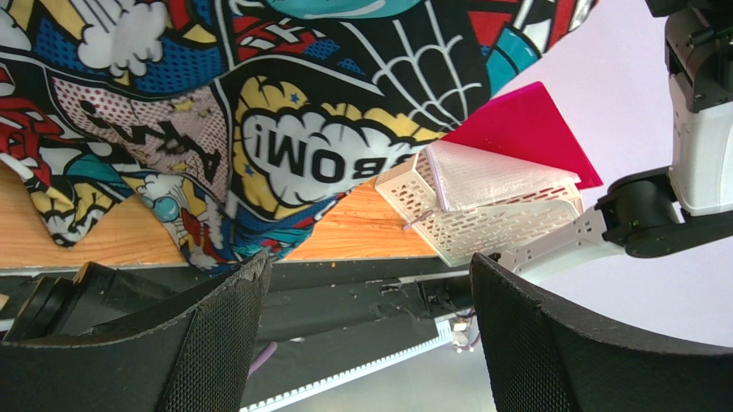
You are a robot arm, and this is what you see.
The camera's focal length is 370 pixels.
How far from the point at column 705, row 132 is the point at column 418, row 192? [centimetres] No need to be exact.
41 centimetres

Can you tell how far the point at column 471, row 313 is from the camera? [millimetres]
735 millimetres

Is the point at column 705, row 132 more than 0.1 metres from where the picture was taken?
yes

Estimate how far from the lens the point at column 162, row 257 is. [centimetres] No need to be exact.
38 centimetres

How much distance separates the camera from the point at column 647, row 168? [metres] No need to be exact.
0.81 metres

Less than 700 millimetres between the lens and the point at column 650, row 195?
yes

